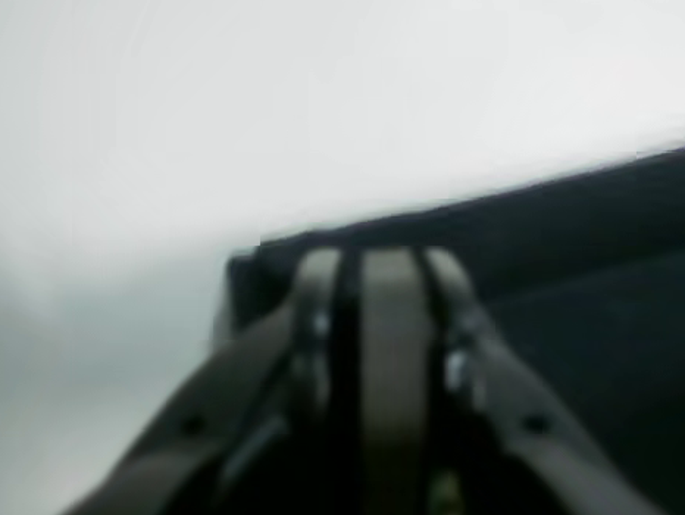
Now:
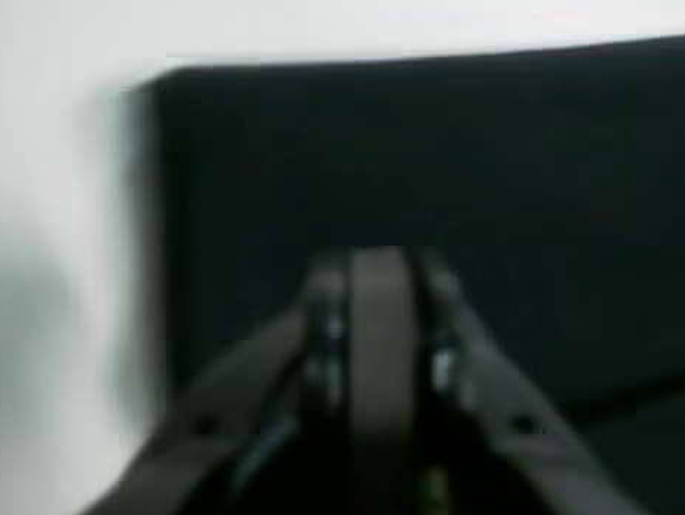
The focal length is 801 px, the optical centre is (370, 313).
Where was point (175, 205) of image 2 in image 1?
hidden
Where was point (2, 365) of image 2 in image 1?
out of view
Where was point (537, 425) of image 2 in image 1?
on the gripper
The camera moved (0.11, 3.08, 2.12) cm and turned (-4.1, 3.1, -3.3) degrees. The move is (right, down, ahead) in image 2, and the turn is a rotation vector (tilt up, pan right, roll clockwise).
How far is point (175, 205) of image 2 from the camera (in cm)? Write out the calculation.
In image 1: hidden, so can't triangulate
Estimated depth ≈ 20.0 cm
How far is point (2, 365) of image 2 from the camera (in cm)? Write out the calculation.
In image 1: out of view, so can't triangulate
Estimated depth ≈ 20.7 cm
